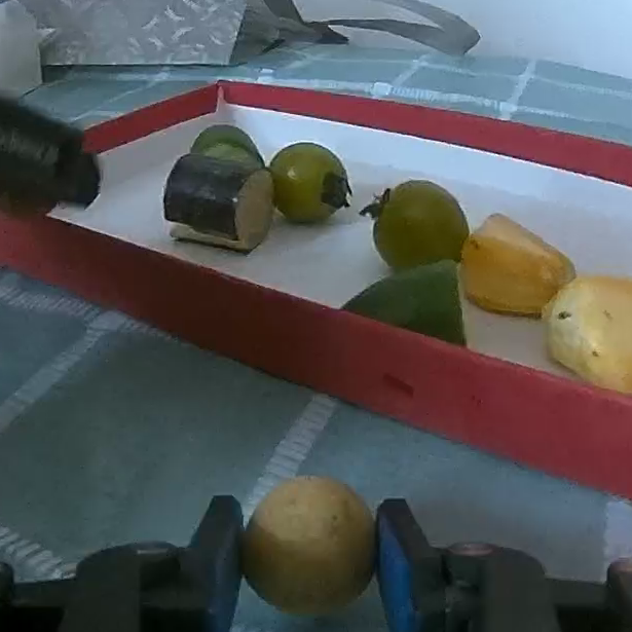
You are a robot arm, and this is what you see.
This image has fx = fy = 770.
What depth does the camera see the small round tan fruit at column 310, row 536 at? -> Depth: 12.4 centimeters.
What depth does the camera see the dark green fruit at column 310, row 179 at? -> Depth: 30.5 centimeters.
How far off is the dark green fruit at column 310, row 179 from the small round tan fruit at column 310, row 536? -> Roughly 20.4 centimeters.
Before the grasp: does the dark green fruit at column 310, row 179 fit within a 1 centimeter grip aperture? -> Nope
